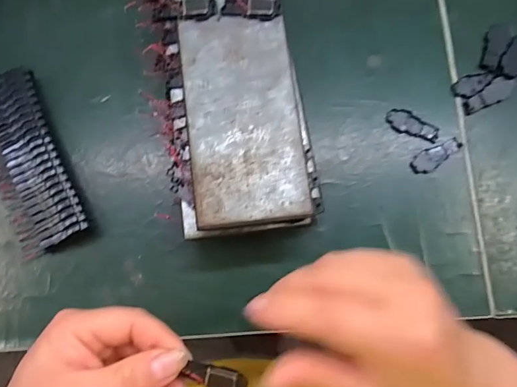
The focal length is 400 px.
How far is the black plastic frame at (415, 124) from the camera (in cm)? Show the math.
Endpoints: (384, 116), (439, 132)
Actual span: about 4.2 cm
Span in the image = sqrt((439 - 384)^2 + (132 - 116)^2) = 57 px
Depth = focal length * actual span / span in the image = 400 * 4.2 / 57 = 29.5 cm
